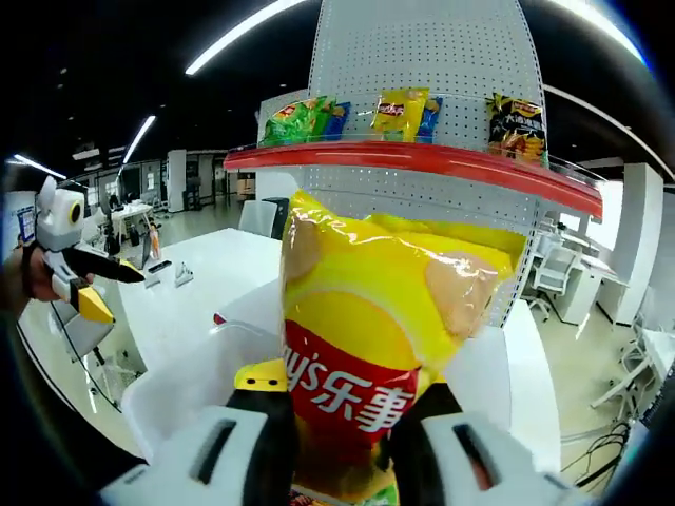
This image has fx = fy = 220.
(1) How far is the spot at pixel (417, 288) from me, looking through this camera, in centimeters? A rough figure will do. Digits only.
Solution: 7
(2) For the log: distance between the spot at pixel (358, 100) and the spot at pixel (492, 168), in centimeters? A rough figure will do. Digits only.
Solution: 49
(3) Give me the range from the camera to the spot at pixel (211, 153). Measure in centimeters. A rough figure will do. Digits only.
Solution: 555
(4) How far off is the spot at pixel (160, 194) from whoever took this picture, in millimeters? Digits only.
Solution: 4871
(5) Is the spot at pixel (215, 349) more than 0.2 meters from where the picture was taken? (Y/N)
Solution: Y.
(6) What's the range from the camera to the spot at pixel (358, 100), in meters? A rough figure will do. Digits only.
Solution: 0.53
